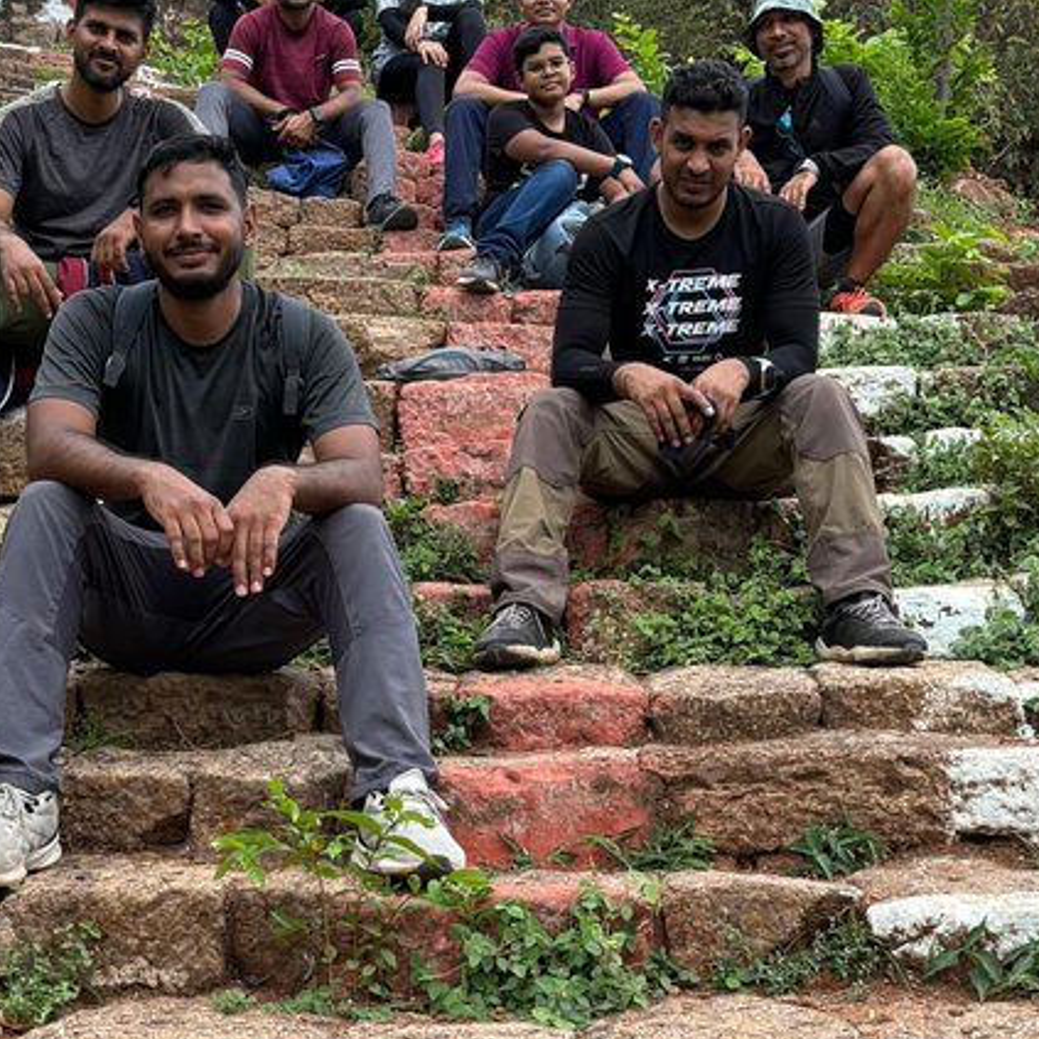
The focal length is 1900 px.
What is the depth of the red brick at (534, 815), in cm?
342.4
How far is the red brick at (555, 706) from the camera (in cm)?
370.5
